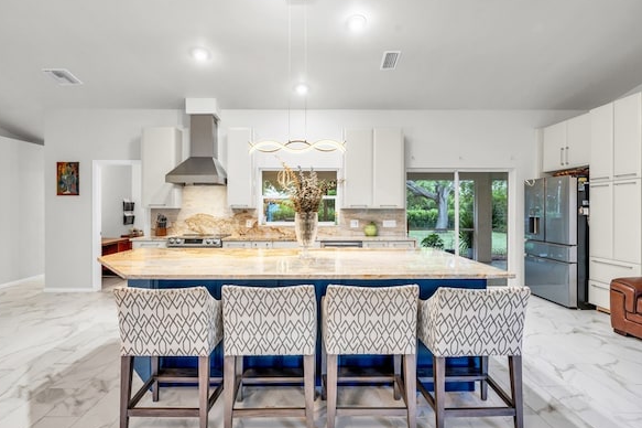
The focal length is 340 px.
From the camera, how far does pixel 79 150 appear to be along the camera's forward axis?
521 cm

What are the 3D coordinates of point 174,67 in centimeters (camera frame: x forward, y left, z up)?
(423, 182, 181)

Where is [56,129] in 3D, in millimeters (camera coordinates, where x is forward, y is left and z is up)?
(5192, 4047, 1287)

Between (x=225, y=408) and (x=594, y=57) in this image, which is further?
(x=594, y=57)

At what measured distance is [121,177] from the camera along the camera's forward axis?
7087 mm

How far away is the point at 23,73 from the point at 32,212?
2784 mm

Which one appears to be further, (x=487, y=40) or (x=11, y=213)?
(x=11, y=213)

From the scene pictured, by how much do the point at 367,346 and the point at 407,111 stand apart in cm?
422

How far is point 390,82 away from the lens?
4.52 metres

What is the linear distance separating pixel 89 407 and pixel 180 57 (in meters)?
3.64

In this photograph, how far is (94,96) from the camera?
15.9 ft

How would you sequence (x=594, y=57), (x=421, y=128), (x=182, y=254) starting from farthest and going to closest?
(x=421, y=128)
(x=594, y=57)
(x=182, y=254)

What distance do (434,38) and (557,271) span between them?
3.31 metres

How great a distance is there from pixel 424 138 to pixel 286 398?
4.21m

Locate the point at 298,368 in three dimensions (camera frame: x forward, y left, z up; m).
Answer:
(2.24, 0.15, -1.03)

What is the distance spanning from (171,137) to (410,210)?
146 inches

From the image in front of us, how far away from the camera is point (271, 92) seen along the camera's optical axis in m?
4.74

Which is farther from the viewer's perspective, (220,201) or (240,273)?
(220,201)

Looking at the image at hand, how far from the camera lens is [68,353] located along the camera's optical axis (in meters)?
2.96

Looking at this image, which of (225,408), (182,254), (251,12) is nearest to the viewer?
(225,408)

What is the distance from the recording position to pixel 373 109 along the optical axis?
5.18 m

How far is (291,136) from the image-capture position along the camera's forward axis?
206 inches

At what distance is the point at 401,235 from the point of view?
5225mm
